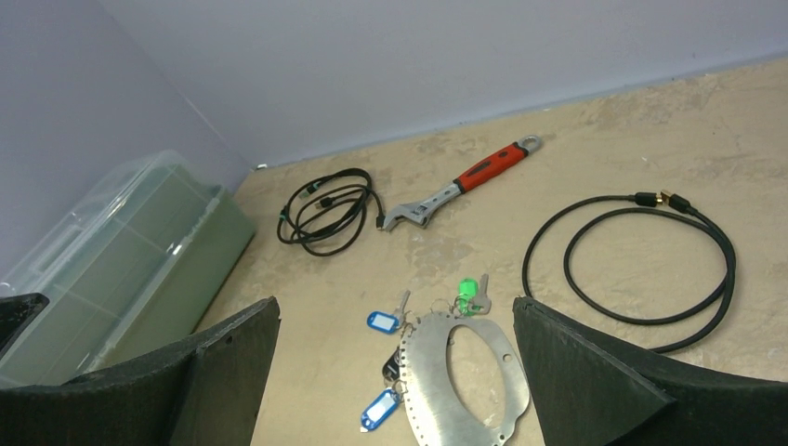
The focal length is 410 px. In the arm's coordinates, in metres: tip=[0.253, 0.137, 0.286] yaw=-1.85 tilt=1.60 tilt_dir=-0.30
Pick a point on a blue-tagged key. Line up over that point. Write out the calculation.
Blue-tagged key: pixel (384, 404)
Spot straight below the gripper: below the image
Error right in the image ≈ -0.152 m
Error up in the image ≈ 0.085 m
Image right, in the arm's axes = (cos(yaw), sin(yaw)) = (cos(-1.85), sin(-1.85)) = (-0.276, -0.961)
Image up, in the arm's axes = (-sin(yaw), cos(yaw)) = (0.961, -0.276)
Move = error right × image right + error up × image up = -0.152 × (-0.276, -0.961) + 0.085 × (0.961, -0.276) = (0.124, 0.123) m
New position = tip + move = (0.253, 0.137) + (0.124, 0.123) = (0.377, 0.260) m
Distance to move = √(0.124² + 0.123²) = 0.175 m
Lined up already (within 0.02 m)? 0.175 ≥ 0.02, so no
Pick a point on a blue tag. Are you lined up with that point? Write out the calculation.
Blue tag: pixel (381, 321)
Spot straight below the gripper: below the image
Error right in the image ≈ -0.158 m
Error up in the image ≈ 0.188 m
Image right, in the arm's axes = (cos(yaw), sin(yaw)) = (cos(-1.85), sin(-1.85)) = (-0.276, -0.961)
Image up, in the arm's axes = (-sin(yaw), cos(yaw)) = (0.961, -0.276)
Move = error right × image right + error up × image up = -0.158 × (-0.276, -0.961) + 0.188 × (0.961, -0.276) = (0.224, 0.100) m
New position = tip + move = (0.253, 0.137) + (0.224, 0.100) = (0.477, 0.237) m
Distance to move = √(0.224² + 0.100²) = 0.245 m
Lined up (within 0.02 m)? 0.245 ≥ 0.02, so no
